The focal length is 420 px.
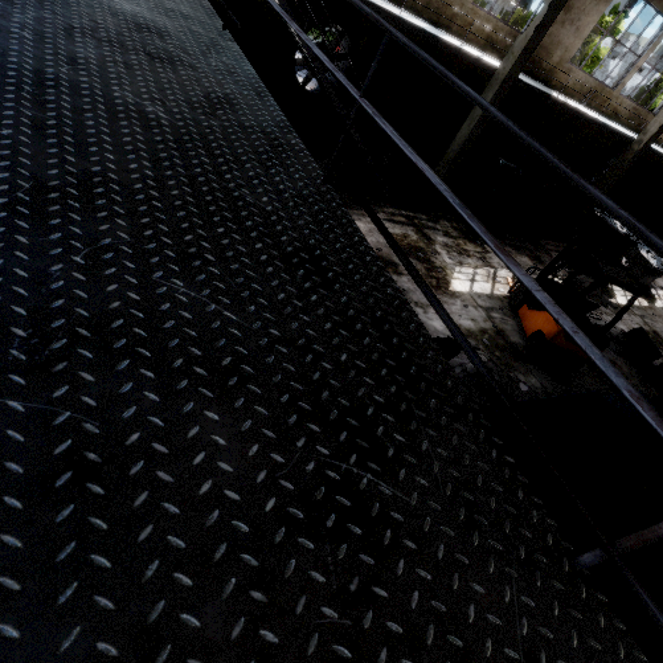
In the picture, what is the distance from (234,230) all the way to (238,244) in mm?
76

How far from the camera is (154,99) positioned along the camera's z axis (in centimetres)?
200

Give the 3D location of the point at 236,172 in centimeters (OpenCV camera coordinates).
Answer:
(-41, -67, 184)

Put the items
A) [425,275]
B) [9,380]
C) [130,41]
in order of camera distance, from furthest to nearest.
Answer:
[425,275], [130,41], [9,380]

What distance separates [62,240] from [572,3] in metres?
20.6

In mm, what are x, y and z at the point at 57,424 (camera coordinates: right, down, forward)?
(-540, 184, 804)

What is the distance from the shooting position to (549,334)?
10046 millimetres

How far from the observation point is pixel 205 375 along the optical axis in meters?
1.04

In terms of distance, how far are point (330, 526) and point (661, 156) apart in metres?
26.1

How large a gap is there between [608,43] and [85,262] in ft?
290

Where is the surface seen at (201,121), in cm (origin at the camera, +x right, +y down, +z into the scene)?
(-62, -99, 205)

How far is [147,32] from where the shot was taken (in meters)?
2.60

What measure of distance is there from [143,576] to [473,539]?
759 mm

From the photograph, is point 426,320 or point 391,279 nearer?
point 391,279

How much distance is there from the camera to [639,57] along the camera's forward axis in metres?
18.9

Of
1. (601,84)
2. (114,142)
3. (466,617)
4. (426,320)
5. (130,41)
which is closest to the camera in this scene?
(466,617)

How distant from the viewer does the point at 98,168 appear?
1445 mm

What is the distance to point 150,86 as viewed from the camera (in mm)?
2078

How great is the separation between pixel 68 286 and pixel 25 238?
0.65 feet

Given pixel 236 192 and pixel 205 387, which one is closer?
pixel 205 387

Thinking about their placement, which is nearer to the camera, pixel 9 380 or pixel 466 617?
pixel 9 380

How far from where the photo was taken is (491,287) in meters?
12.4

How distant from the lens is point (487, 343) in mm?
10050
